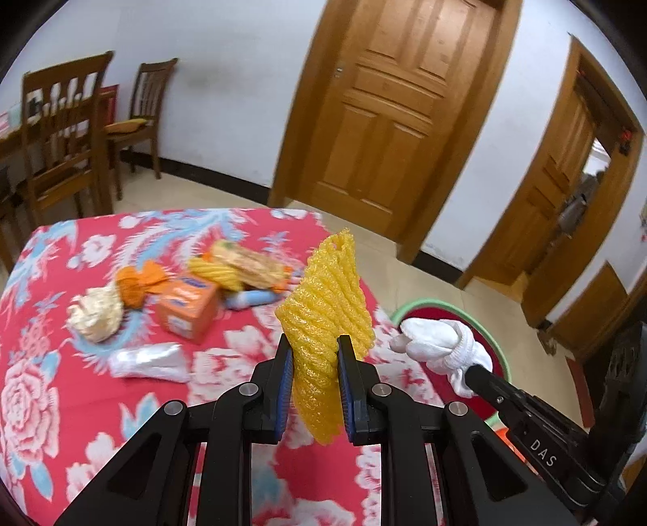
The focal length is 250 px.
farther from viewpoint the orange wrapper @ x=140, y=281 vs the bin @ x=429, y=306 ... The bin
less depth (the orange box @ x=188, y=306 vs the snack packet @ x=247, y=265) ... The orange box
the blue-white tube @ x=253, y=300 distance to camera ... 26.5 centimeters
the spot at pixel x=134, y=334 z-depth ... 20.0 centimeters
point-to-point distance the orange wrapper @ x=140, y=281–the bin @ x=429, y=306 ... 43.8 centimeters
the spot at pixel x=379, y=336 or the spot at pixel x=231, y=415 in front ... The spot at pixel x=231, y=415
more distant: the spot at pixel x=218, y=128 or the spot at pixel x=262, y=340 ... The spot at pixel x=218, y=128
